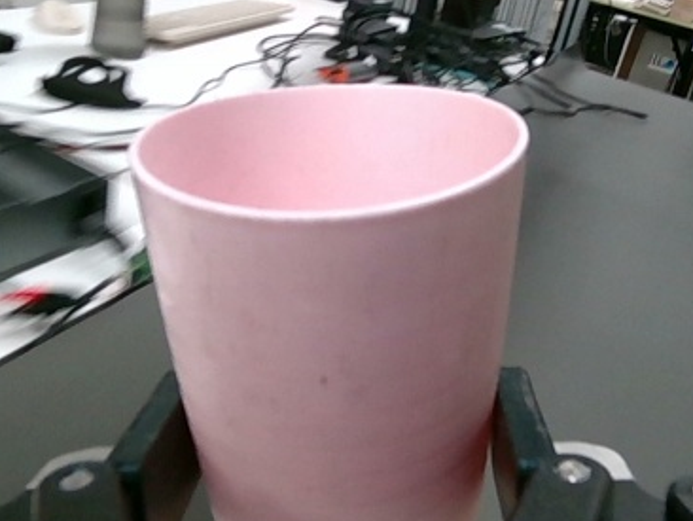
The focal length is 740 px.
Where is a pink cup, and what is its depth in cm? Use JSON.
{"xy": [332, 226], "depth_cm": 9.7}
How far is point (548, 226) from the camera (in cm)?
81.6
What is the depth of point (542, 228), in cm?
80.8
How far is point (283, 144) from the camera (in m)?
0.160
